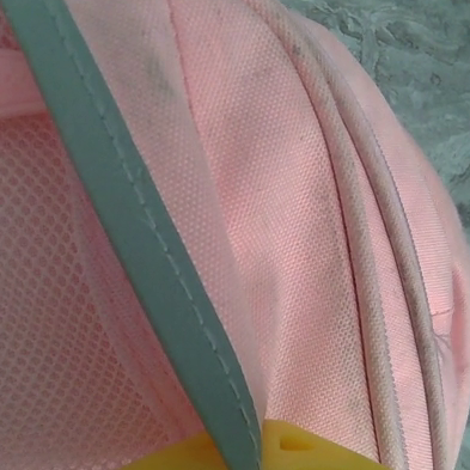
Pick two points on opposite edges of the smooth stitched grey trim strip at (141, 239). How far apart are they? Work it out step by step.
Real span ≈ 1.0 cm
Opposite edges: (115, 252), (172, 224)
Apparent span = √((172 - 115)² + (252 - 224)²) = 64 px
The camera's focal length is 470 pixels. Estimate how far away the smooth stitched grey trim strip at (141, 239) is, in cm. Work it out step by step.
Depth = focal length × real span / apparent span = 470 × 1.0 / 64 = 7.3 cm
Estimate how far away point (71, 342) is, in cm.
10.9
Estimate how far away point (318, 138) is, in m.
0.129
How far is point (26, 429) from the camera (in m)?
0.110
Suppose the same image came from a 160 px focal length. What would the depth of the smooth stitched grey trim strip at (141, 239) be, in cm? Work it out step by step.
Depth = focal length × real span / apparent span = 160 × 1.0 / 64 = 2.5 cm
